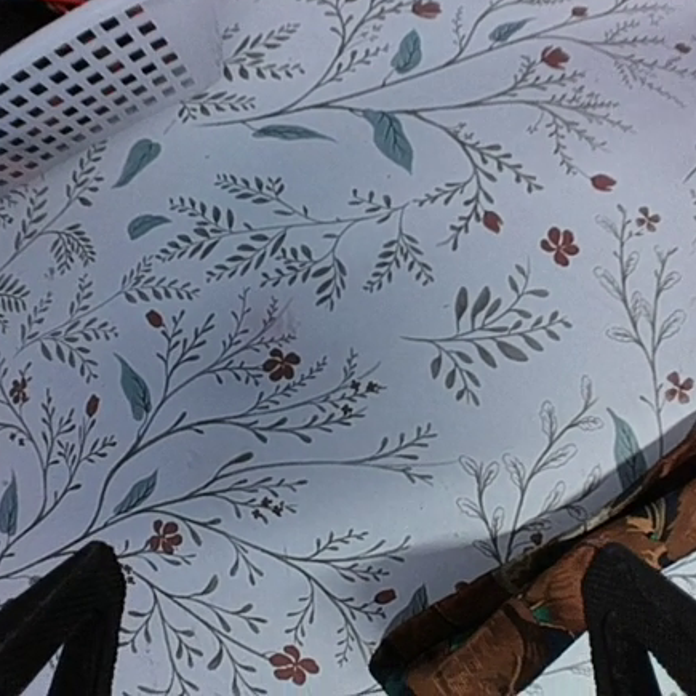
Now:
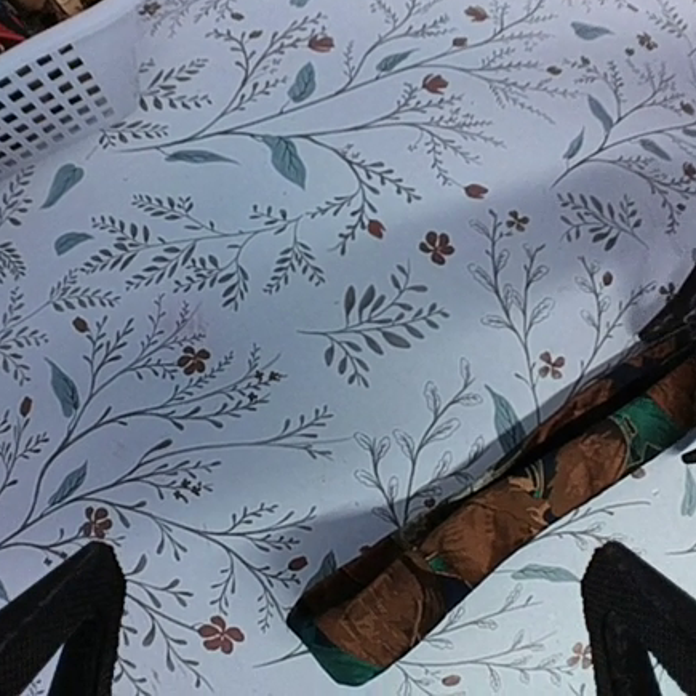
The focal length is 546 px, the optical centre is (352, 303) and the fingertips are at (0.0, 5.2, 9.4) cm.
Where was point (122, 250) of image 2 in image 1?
[203, 236]
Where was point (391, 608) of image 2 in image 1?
[488, 665]
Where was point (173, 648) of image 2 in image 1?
[241, 675]
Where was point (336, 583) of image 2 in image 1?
[427, 622]
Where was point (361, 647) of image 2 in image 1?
out of view
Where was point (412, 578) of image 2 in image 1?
[513, 631]
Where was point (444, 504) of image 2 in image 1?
[553, 543]
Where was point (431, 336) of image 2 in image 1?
[550, 349]
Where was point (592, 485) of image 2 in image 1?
out of view
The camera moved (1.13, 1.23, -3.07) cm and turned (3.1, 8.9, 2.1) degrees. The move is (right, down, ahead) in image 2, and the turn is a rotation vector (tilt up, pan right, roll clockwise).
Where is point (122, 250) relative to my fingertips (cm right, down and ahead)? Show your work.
Same point in image 1: (203, 236)
Lens distortion: too large to triangulate
Depth ≈ 26.2 cm
Right of the camera ≈ -11.8 cm
Down from the camera ≈ -2.7 cm
Offset = (right, down, depth) - fingertips = (-11.8, -2.7, 26.2) - (0.0, 5.2, 9.4) = (-11.8, -7.9, 16.8) cm
Between the fingers? no
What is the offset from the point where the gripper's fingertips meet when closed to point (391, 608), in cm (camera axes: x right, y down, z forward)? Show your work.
Same point in image 1: (488, 665)
Lens distortion: too large to triangulate
Depth ≈ 17.3 cm
Right of the camera ≈ 1.4 cm
Down from the camera ≈ 10.8 cm
Offset = (right, down, depth) - fingertips = (1.4, 10.8, 17.3) - (0.0, 5.2, 9.4) = (1.4, 5.6, 7.9) cm
Between the fingers? no
